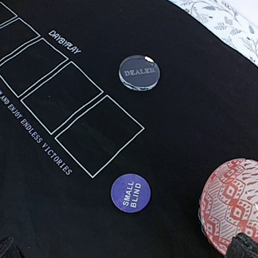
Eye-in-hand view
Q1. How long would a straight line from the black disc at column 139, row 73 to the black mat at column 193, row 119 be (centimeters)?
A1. 10.3

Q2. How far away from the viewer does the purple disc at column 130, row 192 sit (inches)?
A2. 11.3

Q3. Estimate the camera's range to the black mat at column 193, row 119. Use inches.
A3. 13.4

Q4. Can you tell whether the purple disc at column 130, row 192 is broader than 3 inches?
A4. No

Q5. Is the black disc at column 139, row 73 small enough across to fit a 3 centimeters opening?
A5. No

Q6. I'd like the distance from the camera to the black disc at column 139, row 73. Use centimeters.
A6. 35.9

